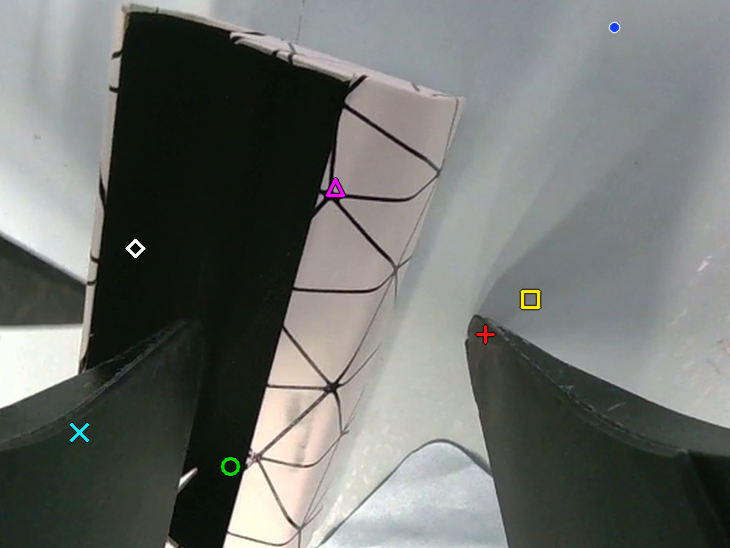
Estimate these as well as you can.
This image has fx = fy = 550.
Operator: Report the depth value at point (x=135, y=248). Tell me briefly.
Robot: The camera is separated from point (x=135, y=248) by 13.2 cm.
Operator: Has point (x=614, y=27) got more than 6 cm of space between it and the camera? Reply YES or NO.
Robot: YES
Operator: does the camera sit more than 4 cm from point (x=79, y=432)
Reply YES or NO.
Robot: YES
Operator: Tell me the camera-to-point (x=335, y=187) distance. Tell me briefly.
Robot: Point (x=335, y=187) has a depth from the camera of 12.2 cm.
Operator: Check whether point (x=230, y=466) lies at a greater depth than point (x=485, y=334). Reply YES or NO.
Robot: YES
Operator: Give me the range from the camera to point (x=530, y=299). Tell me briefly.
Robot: The camera sees point (x=530, y=299) at a depth of 14.6 cm.
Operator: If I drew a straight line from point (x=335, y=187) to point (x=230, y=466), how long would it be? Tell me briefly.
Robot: The vector from point (x=335, y=187) to point (x=230, y=466) has a length of 8.8 cm.
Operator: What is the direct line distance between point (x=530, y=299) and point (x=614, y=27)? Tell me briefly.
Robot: In the real scene, point (x=530, y=299) and point (x=614, y=27) are separated by 6.7 cm, point to point.
